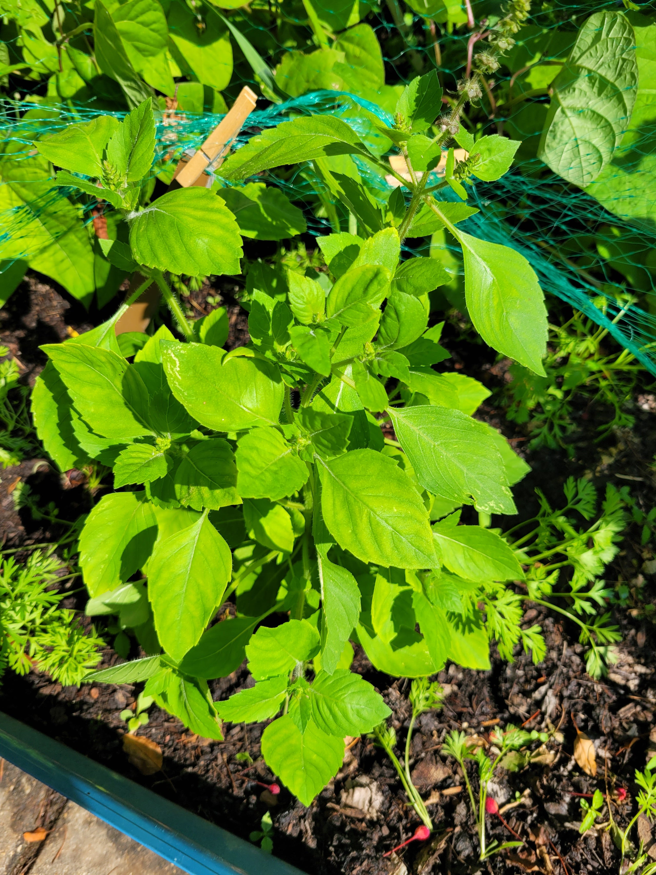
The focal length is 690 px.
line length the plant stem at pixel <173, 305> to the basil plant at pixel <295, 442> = 11 centimetres.
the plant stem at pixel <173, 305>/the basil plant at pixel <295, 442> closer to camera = The basil plant.
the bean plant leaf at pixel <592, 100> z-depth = 44 centimetres.
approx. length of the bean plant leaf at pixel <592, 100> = 11 centimetres.
